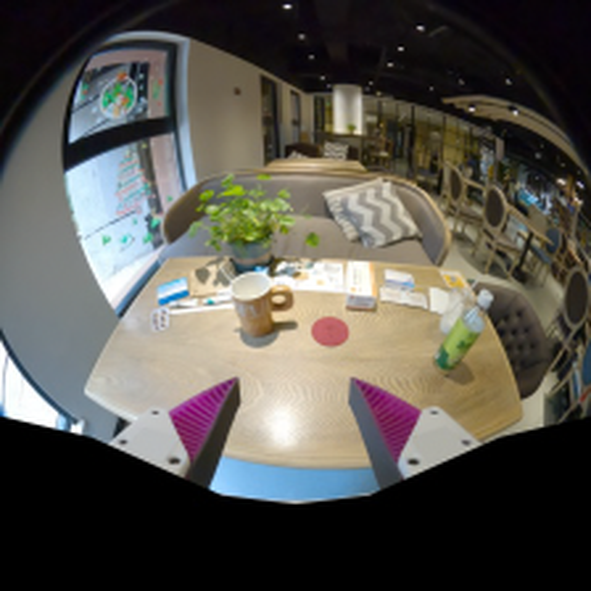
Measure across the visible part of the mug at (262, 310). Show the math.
Actual size ≈ 13.1 cm
Endpoints: (262, 275), (262, 333)
Apparent size = 333 − 275 = 58 px
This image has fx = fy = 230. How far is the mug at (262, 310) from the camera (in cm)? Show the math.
Distance from the camera = focal length × actual size / apparent size = 230 × 13.1 / 58 = 51.9 cm
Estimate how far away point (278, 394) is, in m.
0.419
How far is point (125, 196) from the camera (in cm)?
105.1
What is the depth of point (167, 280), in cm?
71.1
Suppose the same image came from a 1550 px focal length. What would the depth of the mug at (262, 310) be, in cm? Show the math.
Distance from the camera = focal length × actual size / apparent size = 1550 × 13.1 / 58 = 350.1 cm
